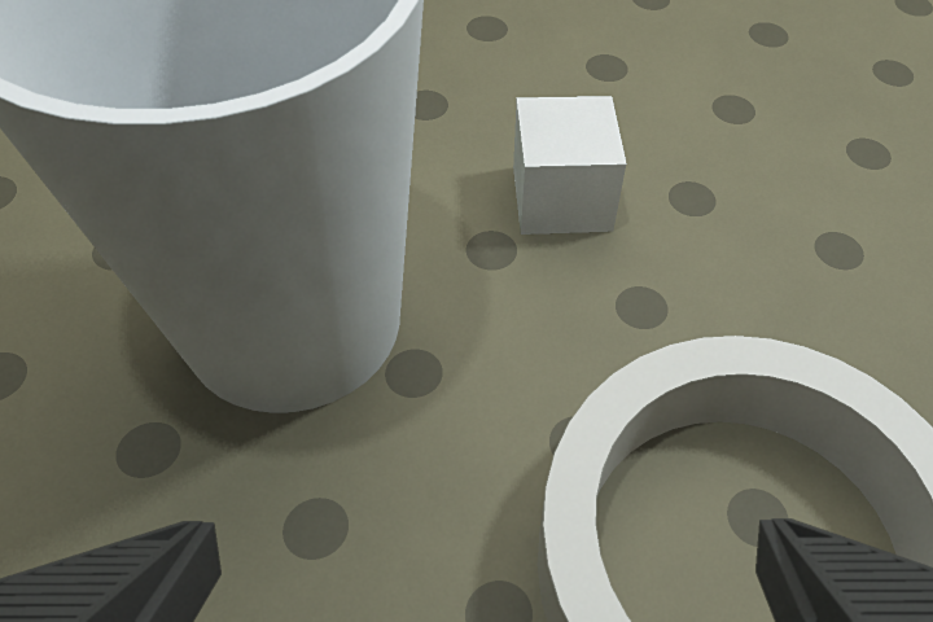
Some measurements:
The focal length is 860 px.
left/right + up/down from the gripper axis to the cup at (236, 184)
left 4.1 centimetres, up 6.2 centimetres
The cube at (568, 165) is to the right of the end effector, true?
yes
In gripper-forward terms, how far away is the roll of tape at (782, 403) from the tips?
~6.6 centimetres
fingers to point (688, 214) how far
~14.9 centimetres
What translation, sideways and vertical only, points the jaws at point (613, 324)?
right 3.0 centimetres, up 0.7 centimetres
